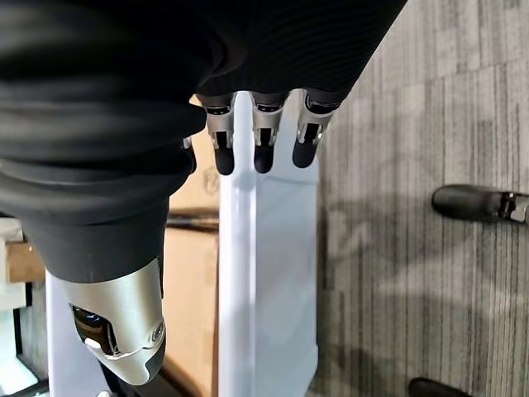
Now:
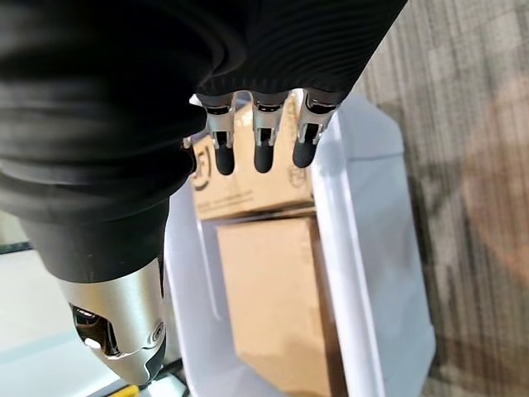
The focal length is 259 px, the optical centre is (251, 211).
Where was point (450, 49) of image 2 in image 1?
[371, 103]
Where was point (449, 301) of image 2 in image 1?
[338, 324]
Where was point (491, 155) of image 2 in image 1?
[387, 201]
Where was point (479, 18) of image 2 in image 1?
[397, 83]
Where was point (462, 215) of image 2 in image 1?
[358, 249]
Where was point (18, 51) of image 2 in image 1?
on the gripper
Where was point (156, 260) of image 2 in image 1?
on the gripper
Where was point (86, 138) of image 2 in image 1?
on the gripper
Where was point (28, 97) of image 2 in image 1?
on the gripper
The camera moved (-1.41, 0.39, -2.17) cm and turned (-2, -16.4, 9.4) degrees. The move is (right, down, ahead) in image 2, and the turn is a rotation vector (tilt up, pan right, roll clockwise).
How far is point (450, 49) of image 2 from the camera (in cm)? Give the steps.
Match in image 1: (371, 103)
Lens distortion: small
With the camera's turn undone = (371, 103) rotated by (2, 16.4, -9.4) degrees = (455, 41)
Parallax in y = 41 - 49 = -8 px, too small to triangulate
Depth by eye ≈ 47.0 cm
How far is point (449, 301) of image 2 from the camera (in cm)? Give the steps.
Match in image 1: (338, 324)
Lens distortion: small
With the camera's turn undone = (338, 324) rotated by (2, 16.4, -9.4) degrees = (450, 307)
Parallax in y = 307 - 301 = 6 px, too small to triangulate
Depth by eye ≈ 55.6 cm
